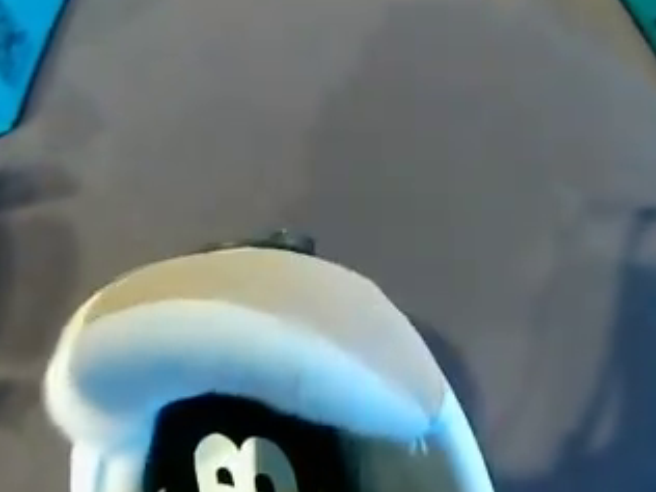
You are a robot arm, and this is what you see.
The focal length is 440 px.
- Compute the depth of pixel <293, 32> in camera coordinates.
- Somewhere near 21.3 cm.
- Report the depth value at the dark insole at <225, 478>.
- Somewhere near 9.8 cm.
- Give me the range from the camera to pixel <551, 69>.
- Close to 20.8 cm.
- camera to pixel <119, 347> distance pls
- Close to 4.5 cm.
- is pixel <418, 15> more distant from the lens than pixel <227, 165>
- yes
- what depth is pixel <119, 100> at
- 20.0 cm or so.
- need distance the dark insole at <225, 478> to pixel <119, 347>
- It's about 7.2 cm.
